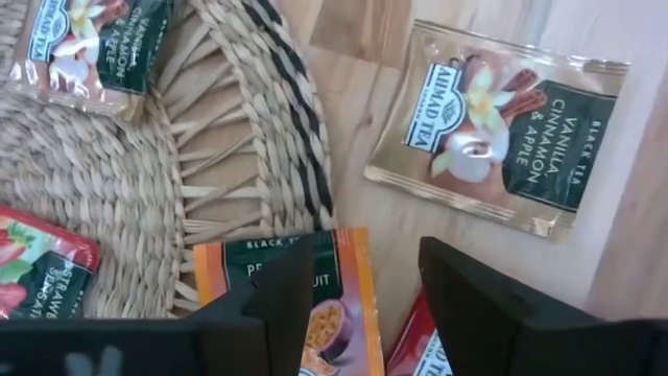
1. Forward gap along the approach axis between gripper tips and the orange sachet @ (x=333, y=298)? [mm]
I'd say 9 mm.
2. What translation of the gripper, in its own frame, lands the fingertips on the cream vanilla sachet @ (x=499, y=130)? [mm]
It's 51 mm right, 32 mm up and 30 mm forward.
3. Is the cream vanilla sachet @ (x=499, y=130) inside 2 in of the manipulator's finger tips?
no
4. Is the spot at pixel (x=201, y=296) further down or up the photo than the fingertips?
In the photo, the spot at pixel (x=201, y=296) appears further down.
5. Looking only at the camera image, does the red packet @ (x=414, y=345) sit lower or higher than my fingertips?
The red packet @ (x=414, y=345) is lower in the camera image.
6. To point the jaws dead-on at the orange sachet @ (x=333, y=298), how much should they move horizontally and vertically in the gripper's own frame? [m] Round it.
The in-plane displacement from the gripper axis to the orange sachet @ (x=333, y=298) amounts to 0.01 m left and 0.03 m down.
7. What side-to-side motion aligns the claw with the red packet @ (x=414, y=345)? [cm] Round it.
2 cm right, more or less.
